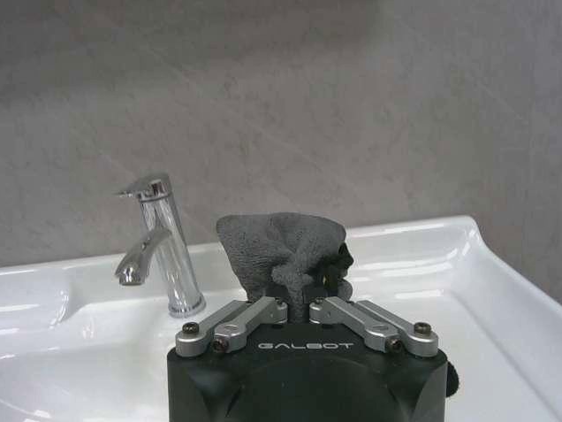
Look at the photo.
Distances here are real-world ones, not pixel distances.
Q1. Please determine how far apart pixel column 90, row 126 and pixel column 356, row 68 are.
A1. Approximately 36.5 cm

Q2. Find the real distance, not the image one, between pixel column 408, row 275 and pixel column 407, row 107.
A2. Approximately 21.7 cm

Q3. Pixel column 400, row 302 from pixel column 343, row 183, distance?
A3. Approximately 17.0 cm

Q4. What's the distance to pixel column 407, row 107 from the camera position?
A4. Approximately 44.3 cm

Q5. What's the camera depth reading for pixel column 413, row 145?
A5. Approximately 45.6 cm

